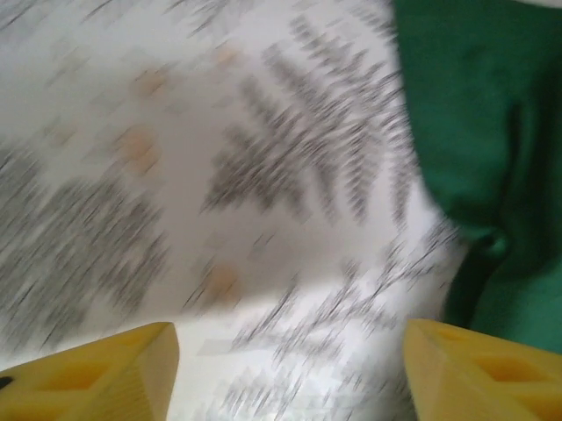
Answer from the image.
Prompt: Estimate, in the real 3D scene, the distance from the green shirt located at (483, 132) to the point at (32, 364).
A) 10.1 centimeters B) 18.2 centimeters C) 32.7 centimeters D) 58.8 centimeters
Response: B

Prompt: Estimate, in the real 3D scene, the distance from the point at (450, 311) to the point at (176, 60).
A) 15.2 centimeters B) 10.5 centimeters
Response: A

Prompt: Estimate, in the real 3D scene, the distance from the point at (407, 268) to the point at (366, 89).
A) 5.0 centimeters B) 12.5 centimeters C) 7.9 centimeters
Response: C

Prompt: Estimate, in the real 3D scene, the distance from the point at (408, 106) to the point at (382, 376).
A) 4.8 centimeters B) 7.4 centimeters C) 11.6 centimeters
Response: C

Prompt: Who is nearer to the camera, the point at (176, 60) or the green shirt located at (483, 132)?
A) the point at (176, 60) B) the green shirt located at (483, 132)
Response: A

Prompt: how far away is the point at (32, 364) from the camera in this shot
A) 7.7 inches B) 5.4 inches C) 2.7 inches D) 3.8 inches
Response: C

